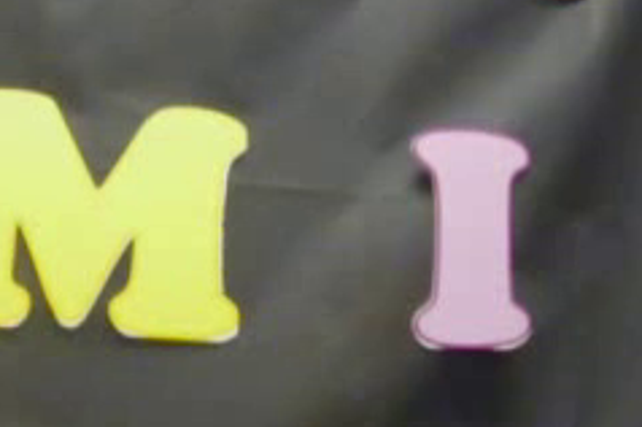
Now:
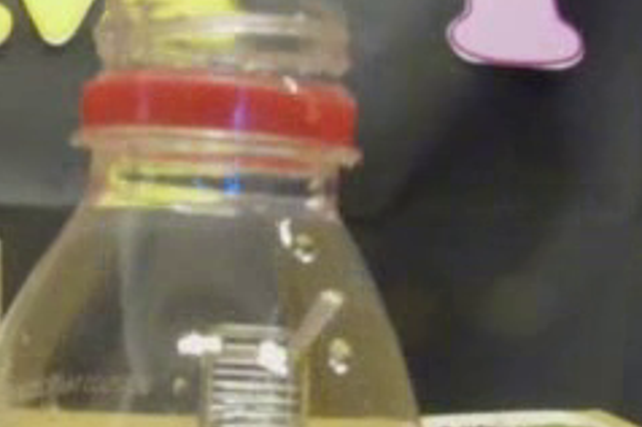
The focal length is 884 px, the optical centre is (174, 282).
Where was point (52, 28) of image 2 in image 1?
[66, 312]
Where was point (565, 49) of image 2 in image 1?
[514, 332]
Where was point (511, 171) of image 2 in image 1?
out of view
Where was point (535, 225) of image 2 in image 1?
out of view
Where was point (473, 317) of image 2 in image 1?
out of view
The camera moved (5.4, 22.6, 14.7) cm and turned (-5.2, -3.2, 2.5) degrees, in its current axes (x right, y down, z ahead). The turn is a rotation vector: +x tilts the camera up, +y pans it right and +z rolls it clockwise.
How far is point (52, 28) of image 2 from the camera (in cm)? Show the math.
Match in image 1: (66, 312)
Lens distortion: too large to triangulate
Estimated depth ≈ 81.5 cm
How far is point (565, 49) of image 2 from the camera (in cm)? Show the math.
Match in image 1: (514, 332)
Lens distortion: too large to triangulate
Estimated depth ≈ 84.3 cm
